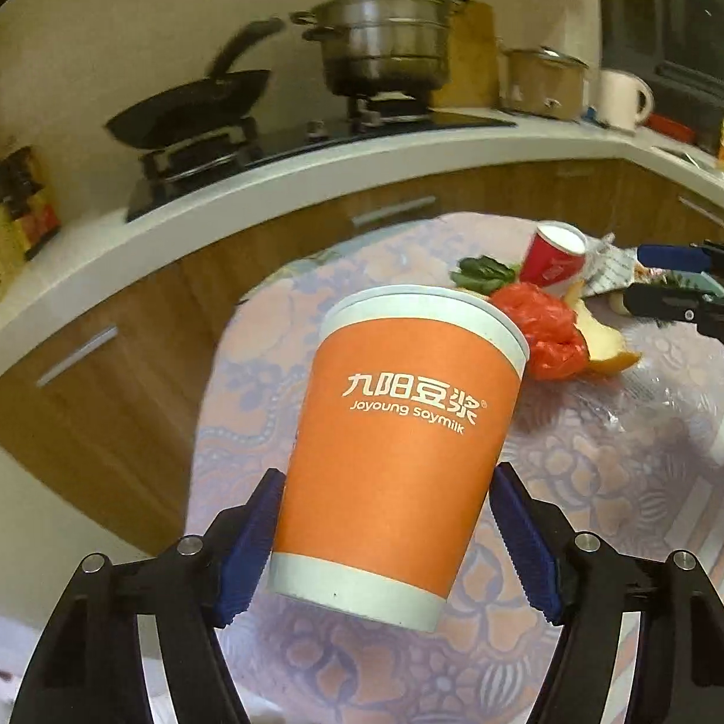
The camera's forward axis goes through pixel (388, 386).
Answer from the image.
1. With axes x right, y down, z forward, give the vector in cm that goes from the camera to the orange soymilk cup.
[0.3, 1.7, 9.4]
